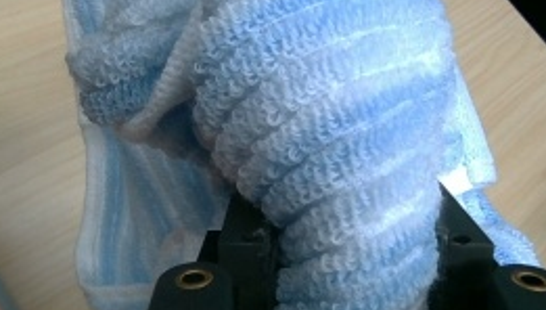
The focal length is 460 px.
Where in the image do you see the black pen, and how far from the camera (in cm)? This photo doesn't show any black pen.
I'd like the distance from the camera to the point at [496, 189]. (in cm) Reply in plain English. From the viewpoint of this photo, the point at [496, 189] is 37.6 cm away.
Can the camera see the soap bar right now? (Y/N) N
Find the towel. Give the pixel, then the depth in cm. [323, 137], 7.7 cm
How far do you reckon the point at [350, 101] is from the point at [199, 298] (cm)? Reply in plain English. The point at [350, 101] and the point at [199, 298] sit about 4.0 cm from each other.
